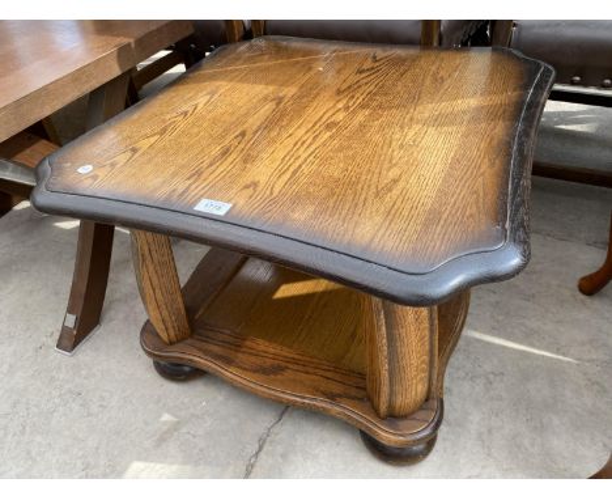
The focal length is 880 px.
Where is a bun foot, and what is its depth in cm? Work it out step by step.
Pixel: (398, 452)
Endpoints: (366, 446), (428, 453)
Size in pixels = √((428 − 366)² + (453 − 446)²) = 62 px
Actual size ≈ 10.2 cm
Distance = focal length × actual size ÷ size in pixels = 880 × 10.2 ÷ 62 = 144.8 cm
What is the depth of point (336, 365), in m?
1.488
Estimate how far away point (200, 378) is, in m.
1.630
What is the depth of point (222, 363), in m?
1.519
